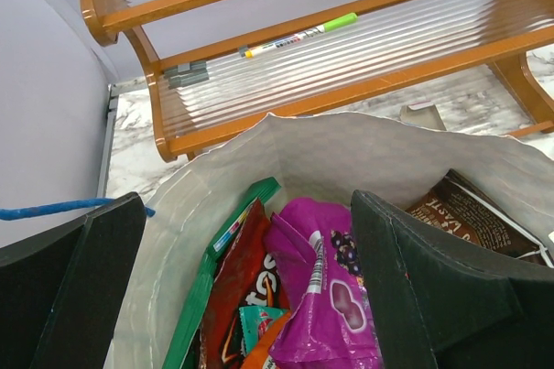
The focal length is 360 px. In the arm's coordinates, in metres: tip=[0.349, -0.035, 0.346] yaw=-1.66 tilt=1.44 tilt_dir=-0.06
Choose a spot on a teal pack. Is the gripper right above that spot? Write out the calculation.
Teal pack: at (259, 324)
Spot straight below the gripper: (287, 286)
Gap right in the picture ≈ -0.029 m
Gap up in the picture ≈ -0.022 m
Picture right, in the arm's axes = (cos(yaw), sin(yaw)) = (cos(-1.66), sin(-1.66)) = (-0.089, -0.996)
Picture up, in the arm's axes = (-sin(yaw), cos(yaw)) = (0.996, -0.089)
Move = gap right · picture right + gap up · picture up = -0.029 · (-0.089, -0.996) + (-0.022) · (0.996, -0.089) = (-0.019, 0.031) m
Target = tip + move = (0.349, -0.035) + (-0.019, 0.031) = (0.330, -0.004) m
Length of the move = √((-0.019)² + 0.031²) = 0.036 m
Lined up (within 0.02 m)? 0.036 ≥ 0.02, so no
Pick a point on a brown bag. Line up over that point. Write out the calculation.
Brown bag: at (472, 218)
Spot straight below the gripper: (287, 286)
Gap right in the picture ≈ 0.149 m
Gap up in the picture ≈ 0.041 m
Picture right, in the arm's axes = (cos(yaw), sin(yaw)) = (cos(-1.66), sin(-1.66)) = (-0.089, -0.996)
Picture up, in the arm's axes = (-sin(yaw), cos(yaw)) = (0.996, -0.089)
Move = gap right · picture right + gap up · picture up = 0.149 · (-0.089, -0.996) + 0.041 · (0.996, -0.089) = (0.028, -0.152) m
Target = tip + move = (0.349, -0.035) + (0.028, -0.152) = (0.377, -0.187) m
Length of the move = √(0.028² + (-0.152)²) = 0.155 m
Lined up before moving (within 0.02 m)? 0.155 ≥ 0.02, so no
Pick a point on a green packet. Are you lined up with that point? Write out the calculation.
Green packet: at (203, 283)
Spot straight below the gripper: (287, 286)
Gap right in the picture ≈ -0.052 m
Gap up in the picture ≈ -0.008 m
Picture right, in the arm's axes = (cos(yaw), sin(yaw)) = (cos(-1.66), sin(-1.66)) = (-0.089, -0.996)
Picture up, in the arm's axes = (-sin(yaw), cos(yaw)) = (0.996, -0.089)
Move = gap right · picture right + gap up · picture up = -0.052 · (-0.089, -0.996) + (-0.008) · (0.996, -0.089) = (-0.003, 0.053) m
Target = tip + move = (0.349, -0.035) + (-0.003, 0.053) = (0.346, 0.018) m
Length of the move = √((-0.003)² + 0.053²) = 0.053 m
Lined up (within 0.02 m)? 0.053 ≥ 0.02, so no
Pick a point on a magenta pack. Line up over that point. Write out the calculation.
Magenta pack: at (330, 297)
Spot straight below the gripper: (287, 286)
Gap right in the picture ≈ 0.033 m
Gap up in the picture ≈ -0.012 m
Picture right, in the arm's axes = (cos(yaw), sin(yaw)) = (cos(-1.66), sin(-1.66)) = (-0.089, -0.996)
Picture up, in the arm's axes = (-sin(yaw), cos(yaw)) = (0.996, -0.089)
Move = gap right · picture right + gap up · picture up = 0.033 · (-0.089, -0.996) + (-0.012) · (0.996, -0.089) = (-0.015, -0.032) m
Target = tip + move = (0.349, -0.035) + (-0.015, -0.032) = (0.334, -0.067) m
Length of the move = √((-0.015)² + (-0.032)²) = 0.035 m
Lined up before moving (within 0.02 m)? 0.035 ≥ 0.02, so no
